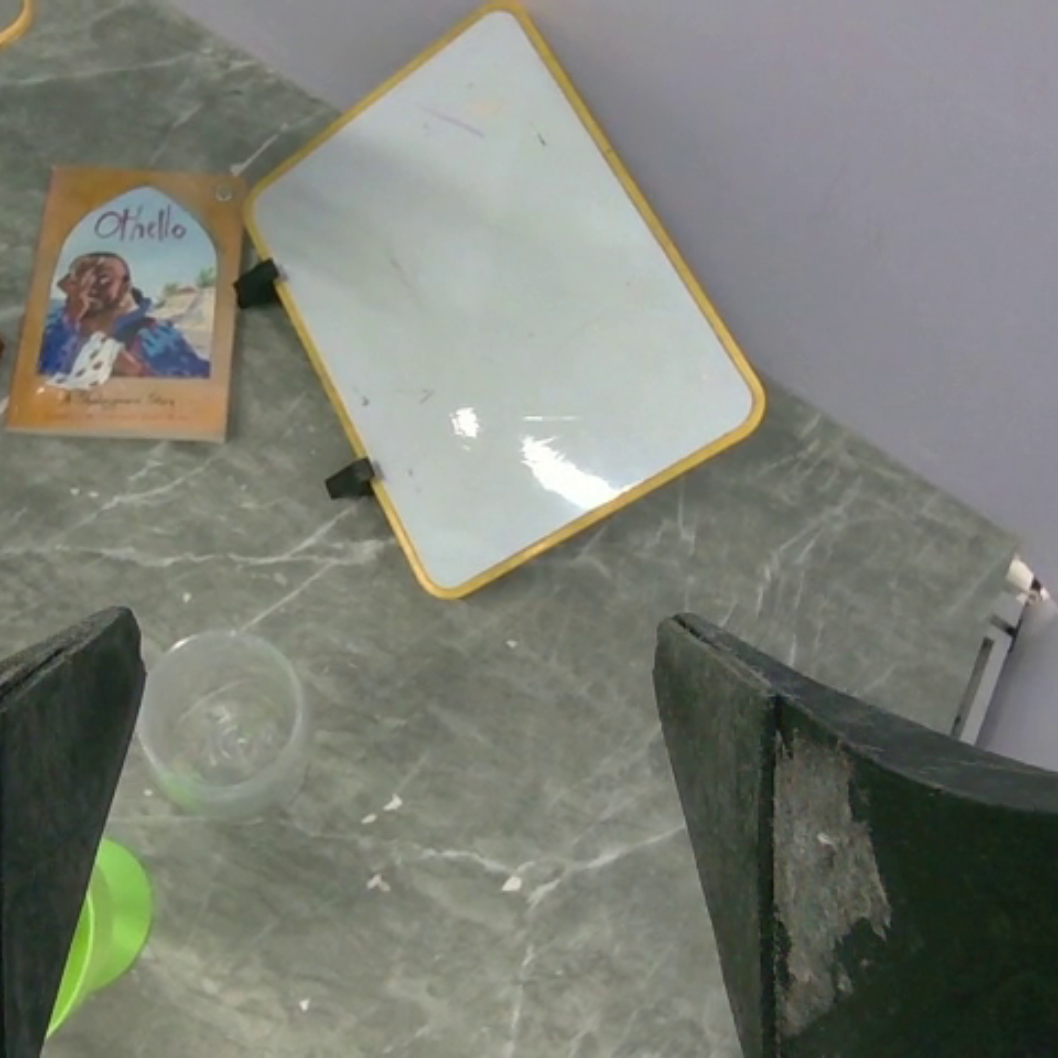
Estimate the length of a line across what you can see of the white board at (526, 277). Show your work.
True size ≈ 20.7 cm
Edge pixels: (334, 399), (644, 203)
Size in pixels = √((644 - 334)² + (399 - 203)²) = 367 px
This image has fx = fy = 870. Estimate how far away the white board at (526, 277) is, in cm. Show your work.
Depth = focal length · true size / size in pixels = 870 · 20.7 / 367 = 49.1 cm
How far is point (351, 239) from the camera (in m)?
0.530
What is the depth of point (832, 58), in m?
0.425
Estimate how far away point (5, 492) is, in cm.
50.2
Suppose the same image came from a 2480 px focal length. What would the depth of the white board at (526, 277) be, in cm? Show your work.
Depth = focal length · true size / size in pixels = 2480 · 20.7 / 367 = 139.9 cm
